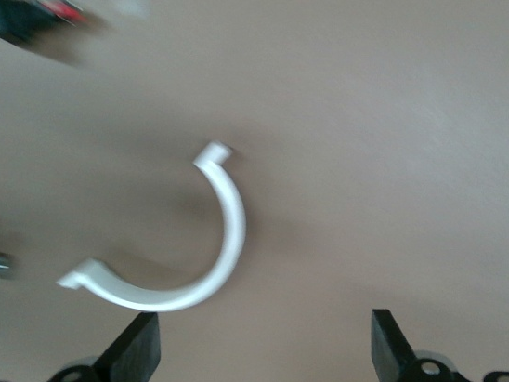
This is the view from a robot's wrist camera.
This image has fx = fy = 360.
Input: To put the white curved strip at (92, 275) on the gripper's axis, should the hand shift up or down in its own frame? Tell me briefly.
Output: Shift down.
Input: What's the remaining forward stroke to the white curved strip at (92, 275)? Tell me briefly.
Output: The white curved strip at (92, 275): 162 mm.
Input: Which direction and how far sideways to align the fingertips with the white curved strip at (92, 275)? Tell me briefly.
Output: Best guess: 172 mm to the left.
